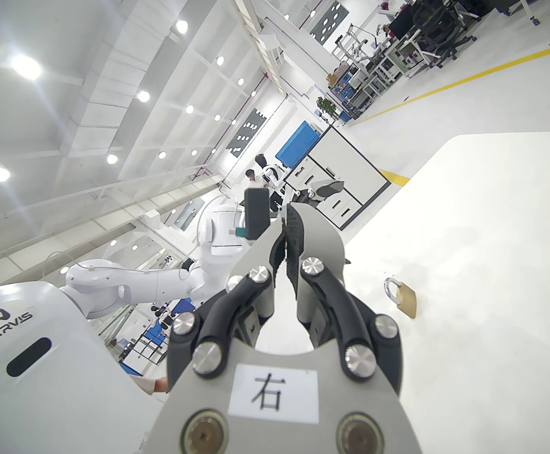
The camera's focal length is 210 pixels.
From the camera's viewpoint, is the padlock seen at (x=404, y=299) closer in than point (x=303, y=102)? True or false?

true

